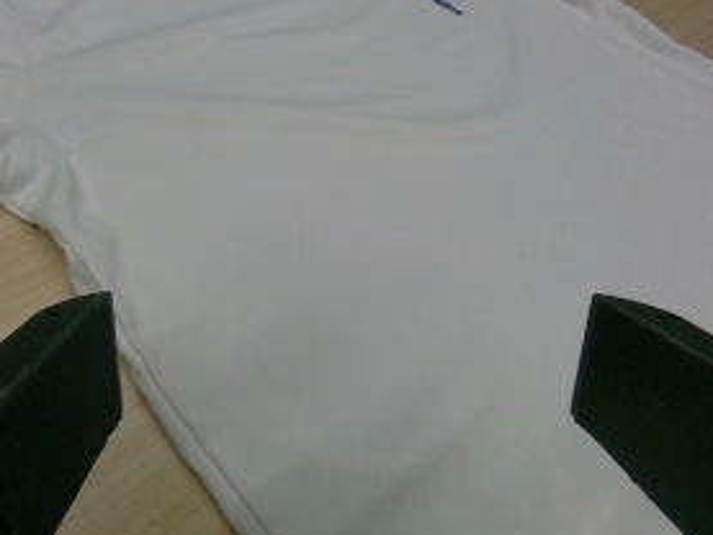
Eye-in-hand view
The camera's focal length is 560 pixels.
Prompt: By how much does the camera's distance to the surface at (652, 42) exceed its distance to the surface at (276, 320)?
(1) 0.173 metres
(2) 0.086 metres
(3) 0.043 metres
Response: 1

Prompt: Is it the case that the surface at (698, 261) is closer to the camera than the surface at (698, 484)?
(1) No
(2) Yes
Response: 1

Prompt: Looking at this photo, what's the depth of the surface at (181, 68)?
(1) 0.161 metres
(2) 0.234 metres
Response: 2

Prompt: Roughly how far is the surface at (276, 320) from the surface at (698, 484) in the actual scene?
(1) 0.082 metres
(2) 0.117 metres
Response: 2

Prompt: Which of the surface at (93, 250) and the surface at (382, 14) is at the front, depth-wise?
(1) the surface at (382, 14)
(2) the surface at (93, 250)
Response: 2

Prompt: How much is the distance from the surface at (652, 42) to the surface at (93, 250)?
(1) 0.332 metres
(2) 0.202 metres
(3) 0.544 metres
Response: 1

Prompt: What's the straight distance from the surface at (698, 261) over to the surface at (382, 14)?
(1) 0.107 metres
(2) 0.333 metres
(3) 0.189 metres
Response: 3

